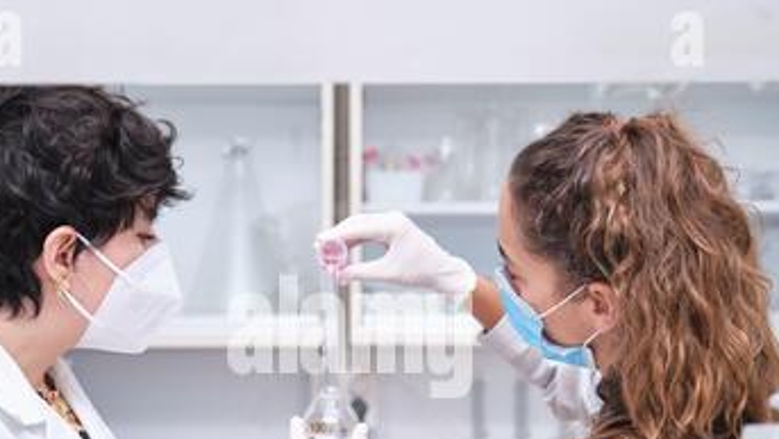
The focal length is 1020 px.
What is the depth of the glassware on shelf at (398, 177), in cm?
175.4
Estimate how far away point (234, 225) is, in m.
1.397
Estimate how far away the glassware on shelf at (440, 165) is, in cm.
176.3
